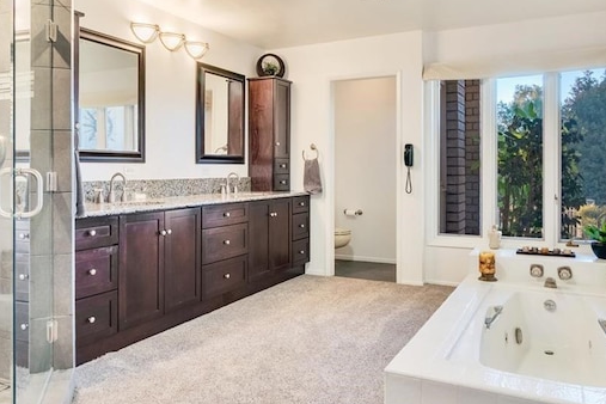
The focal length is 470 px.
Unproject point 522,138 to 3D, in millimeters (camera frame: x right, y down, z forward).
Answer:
(2088, -608, 4351)

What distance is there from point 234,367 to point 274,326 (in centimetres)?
72

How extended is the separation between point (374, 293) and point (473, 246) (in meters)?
1.10

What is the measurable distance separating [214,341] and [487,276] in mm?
2040

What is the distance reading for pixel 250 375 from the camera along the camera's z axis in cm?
259

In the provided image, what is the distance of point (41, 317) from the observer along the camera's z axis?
236cm

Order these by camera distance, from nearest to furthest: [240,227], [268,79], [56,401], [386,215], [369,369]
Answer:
1. [56,401]
2. [369,369]
3. [240,227]
4. [268,79]
5. [386,215]

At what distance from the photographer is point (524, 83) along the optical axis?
14.1 ft

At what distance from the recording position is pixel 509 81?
4378 mm

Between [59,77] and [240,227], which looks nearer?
[59,77]

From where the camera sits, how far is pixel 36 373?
2240 mm

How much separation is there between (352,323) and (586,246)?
227cm

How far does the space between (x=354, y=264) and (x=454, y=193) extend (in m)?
1.67

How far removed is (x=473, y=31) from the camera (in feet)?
14.4

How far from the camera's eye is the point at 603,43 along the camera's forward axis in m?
3.90

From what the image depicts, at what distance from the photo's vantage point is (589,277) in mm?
3408

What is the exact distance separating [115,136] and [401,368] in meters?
2.71

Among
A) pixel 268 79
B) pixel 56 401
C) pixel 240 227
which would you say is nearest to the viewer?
pixel 56 401

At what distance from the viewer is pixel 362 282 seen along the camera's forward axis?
4786 mm

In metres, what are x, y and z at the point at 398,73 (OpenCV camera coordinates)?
(0.96, -1.29, 4.60)

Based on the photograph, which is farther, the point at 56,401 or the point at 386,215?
the point at 386,215

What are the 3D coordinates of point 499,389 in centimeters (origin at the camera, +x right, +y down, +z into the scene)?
(76, 72, 182)

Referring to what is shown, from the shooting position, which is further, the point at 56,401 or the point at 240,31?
the point at 240,31
